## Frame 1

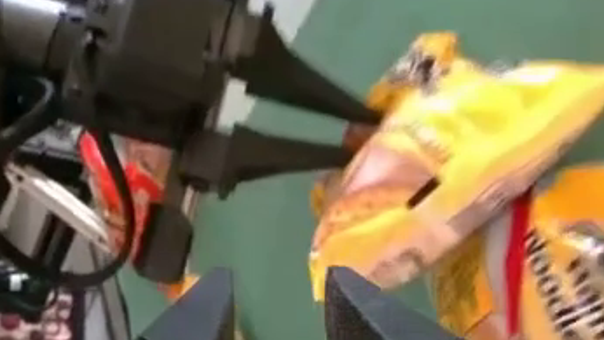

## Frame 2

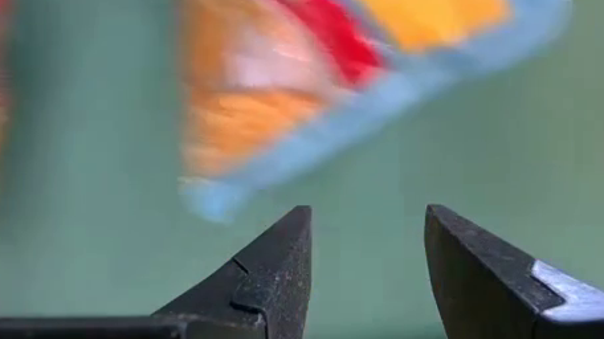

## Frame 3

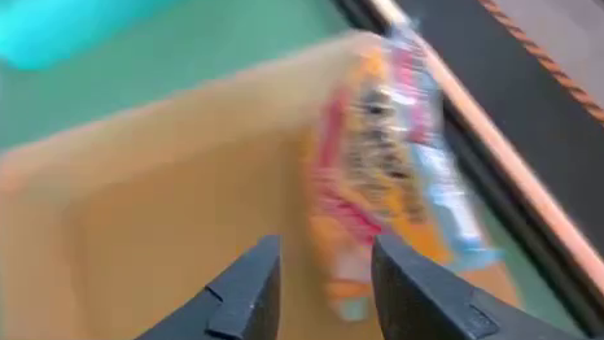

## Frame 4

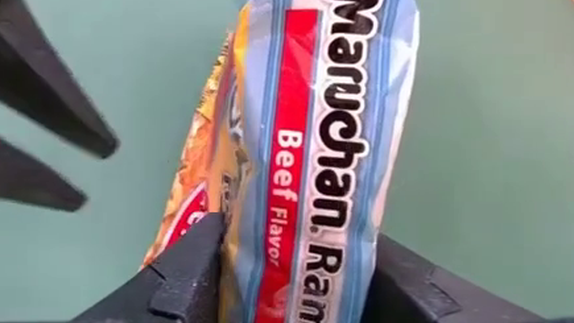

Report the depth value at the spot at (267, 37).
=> 74 millimeters.
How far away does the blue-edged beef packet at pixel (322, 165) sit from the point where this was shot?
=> 71 millimeters.
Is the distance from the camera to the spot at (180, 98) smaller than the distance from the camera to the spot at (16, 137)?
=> Yes.
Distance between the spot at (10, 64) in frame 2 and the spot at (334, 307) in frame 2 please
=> 201 millimeters.
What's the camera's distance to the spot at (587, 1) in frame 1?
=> 247 millimeters.
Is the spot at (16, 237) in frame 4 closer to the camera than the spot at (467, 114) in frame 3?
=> Yes.
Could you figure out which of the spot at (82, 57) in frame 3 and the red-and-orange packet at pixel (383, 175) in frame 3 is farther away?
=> The spot at (82, 57) in frame 3.
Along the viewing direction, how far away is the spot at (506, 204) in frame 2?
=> 175 millimeters.
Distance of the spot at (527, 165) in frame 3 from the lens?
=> 296 millimeters.
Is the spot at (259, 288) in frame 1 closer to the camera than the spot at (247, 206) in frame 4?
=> No.
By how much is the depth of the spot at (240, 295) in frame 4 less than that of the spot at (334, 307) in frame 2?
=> 119 millimeters.
